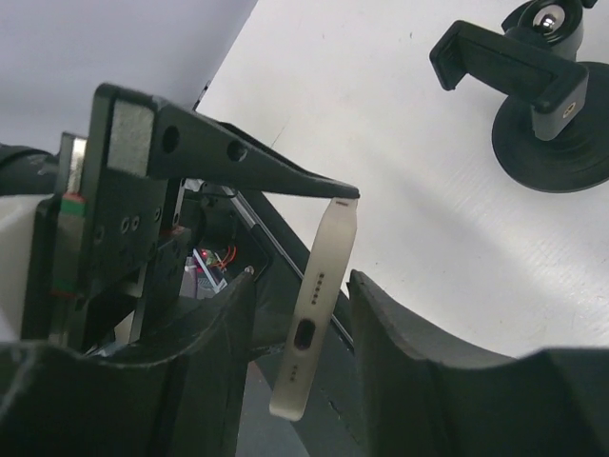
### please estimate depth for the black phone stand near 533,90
The camera is separated from the black phone stand near 533,90 by 7.1 in.

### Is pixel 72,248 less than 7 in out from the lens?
yes

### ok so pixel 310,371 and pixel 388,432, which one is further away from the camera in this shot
Given pixel 310,371 and pixel 388,432, the farther one from the lens is pixel 310,371.

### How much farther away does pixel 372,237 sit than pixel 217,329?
Pixel 372,237 sits deeper in the scene than pixel 217,329, by 13.2 in.

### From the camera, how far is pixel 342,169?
In this image, the depth of pixel 342,169 is roughly 18.0 in.

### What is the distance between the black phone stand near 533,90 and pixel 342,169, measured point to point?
As the crow flies, the black phone stand near 533,90 to pixel 342,169 is 11.2 in.

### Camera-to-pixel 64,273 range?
The depth of pixel 64,273 is 4.1 in.

